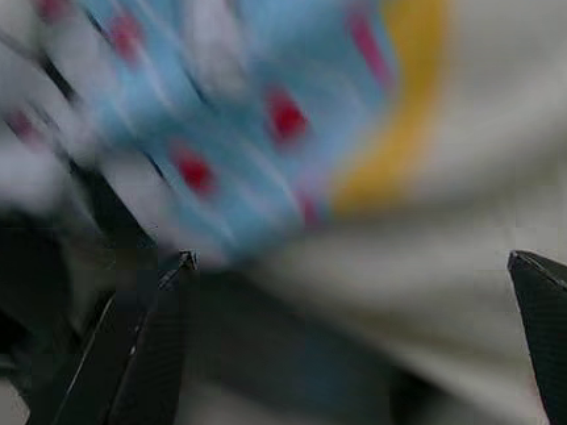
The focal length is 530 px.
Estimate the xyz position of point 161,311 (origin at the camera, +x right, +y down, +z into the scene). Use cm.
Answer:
(-1.9, 1.6, 8.6)

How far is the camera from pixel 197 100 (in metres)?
0.143

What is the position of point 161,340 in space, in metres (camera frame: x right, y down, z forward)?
(-0.019, 0.020, 0.086)

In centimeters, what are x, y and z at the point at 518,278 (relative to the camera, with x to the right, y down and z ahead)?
(4.7, 1.3, 10.6)

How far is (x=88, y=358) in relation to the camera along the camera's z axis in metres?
0.075

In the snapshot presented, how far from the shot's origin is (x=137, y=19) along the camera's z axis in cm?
14.4

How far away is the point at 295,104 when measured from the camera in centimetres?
14.9

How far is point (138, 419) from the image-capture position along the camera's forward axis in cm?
7.7

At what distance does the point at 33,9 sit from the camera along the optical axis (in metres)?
0.154

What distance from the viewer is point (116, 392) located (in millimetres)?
71

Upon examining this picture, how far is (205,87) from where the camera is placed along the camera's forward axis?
0.460 ft

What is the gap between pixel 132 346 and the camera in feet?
0.250
